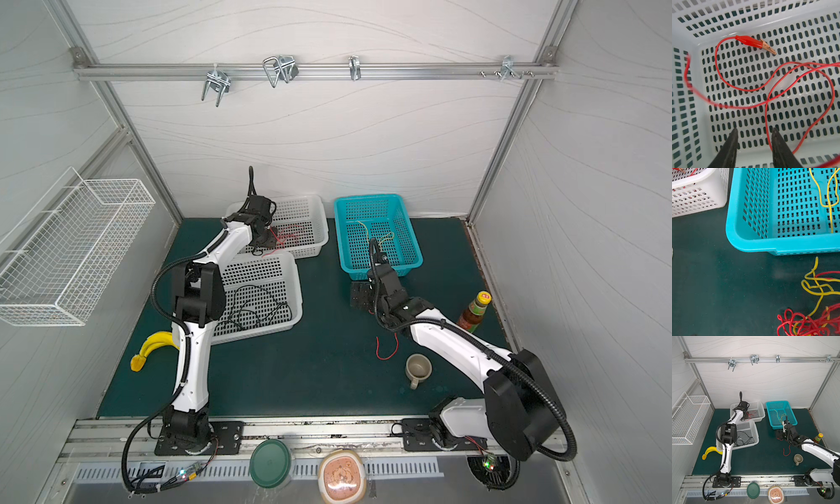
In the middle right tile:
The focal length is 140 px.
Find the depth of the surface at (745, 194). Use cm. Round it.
21 cm or so.
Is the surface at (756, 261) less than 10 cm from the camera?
No.
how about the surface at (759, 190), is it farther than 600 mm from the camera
No.
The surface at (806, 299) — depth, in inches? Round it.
The depth is 9 in.
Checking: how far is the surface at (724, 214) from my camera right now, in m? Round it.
Somewhere near 0.33 m.
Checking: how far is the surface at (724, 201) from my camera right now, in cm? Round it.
Depth: 32 cm.
